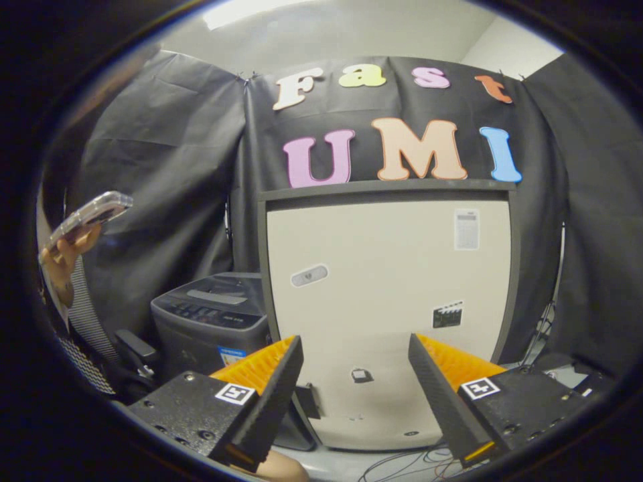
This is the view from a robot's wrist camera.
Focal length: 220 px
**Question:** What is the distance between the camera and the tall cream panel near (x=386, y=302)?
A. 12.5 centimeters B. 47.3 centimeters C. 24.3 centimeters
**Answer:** C

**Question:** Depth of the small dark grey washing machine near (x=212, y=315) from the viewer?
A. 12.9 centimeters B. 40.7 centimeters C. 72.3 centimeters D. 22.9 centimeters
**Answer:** B

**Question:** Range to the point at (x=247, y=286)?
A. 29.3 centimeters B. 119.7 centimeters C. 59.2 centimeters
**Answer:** C

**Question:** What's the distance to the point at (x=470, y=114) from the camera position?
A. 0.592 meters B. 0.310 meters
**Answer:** A

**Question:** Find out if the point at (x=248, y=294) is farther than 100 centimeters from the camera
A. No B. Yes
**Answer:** A

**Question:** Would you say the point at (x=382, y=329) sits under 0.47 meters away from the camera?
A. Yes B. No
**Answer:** A

